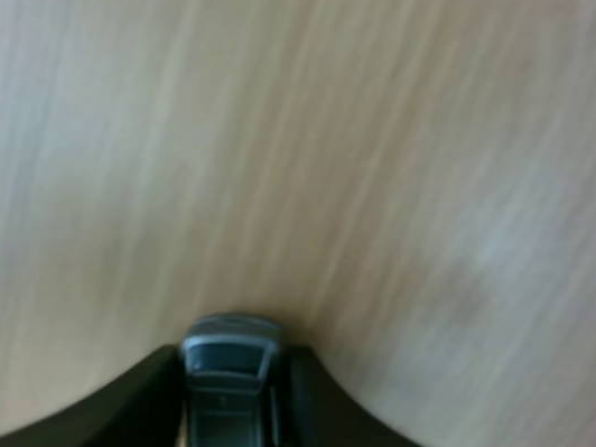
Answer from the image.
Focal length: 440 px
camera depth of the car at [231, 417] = 8.8 cm
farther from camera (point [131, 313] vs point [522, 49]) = point [131, 313]
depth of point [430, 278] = 8.4 cm
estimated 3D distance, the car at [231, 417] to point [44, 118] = 7.1 cm
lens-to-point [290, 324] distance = 8.9 cm
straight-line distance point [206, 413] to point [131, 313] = 2.7 cm
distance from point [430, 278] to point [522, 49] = 4.2 cm
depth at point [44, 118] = 8.3 cm
